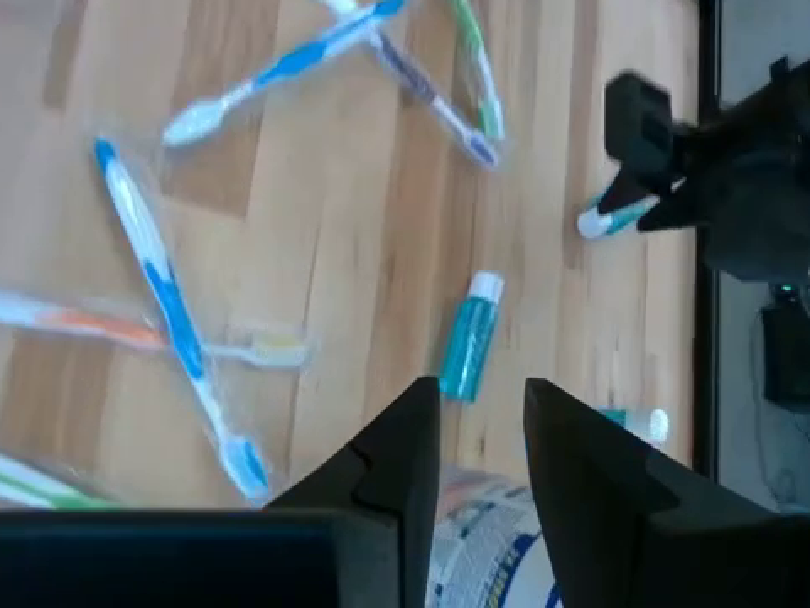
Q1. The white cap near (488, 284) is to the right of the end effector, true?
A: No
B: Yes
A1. B

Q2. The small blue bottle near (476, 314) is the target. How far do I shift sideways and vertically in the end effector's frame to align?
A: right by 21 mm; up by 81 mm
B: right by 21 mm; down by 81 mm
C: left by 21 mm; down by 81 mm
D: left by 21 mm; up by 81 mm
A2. B

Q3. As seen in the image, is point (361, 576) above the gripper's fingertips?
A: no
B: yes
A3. A

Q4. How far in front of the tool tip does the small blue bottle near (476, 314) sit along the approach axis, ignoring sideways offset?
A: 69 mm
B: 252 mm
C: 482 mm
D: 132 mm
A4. B

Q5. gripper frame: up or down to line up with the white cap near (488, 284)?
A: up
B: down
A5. B

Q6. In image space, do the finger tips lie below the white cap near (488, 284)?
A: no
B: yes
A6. B

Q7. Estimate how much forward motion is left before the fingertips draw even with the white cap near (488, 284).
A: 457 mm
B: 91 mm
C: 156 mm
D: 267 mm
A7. D

